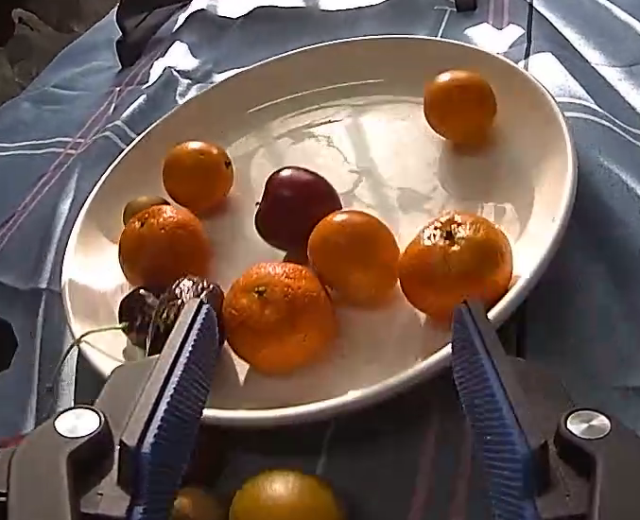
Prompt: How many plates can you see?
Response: Just one.

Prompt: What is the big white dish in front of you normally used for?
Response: It is normally used for holding or serving food.

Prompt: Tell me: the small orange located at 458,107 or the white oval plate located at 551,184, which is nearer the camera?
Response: The white oval plate

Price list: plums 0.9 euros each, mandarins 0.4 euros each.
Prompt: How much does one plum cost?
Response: One plum costs 0.9 euros.

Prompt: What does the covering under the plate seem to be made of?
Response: Fabric.

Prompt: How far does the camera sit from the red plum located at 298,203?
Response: 258 millimeters

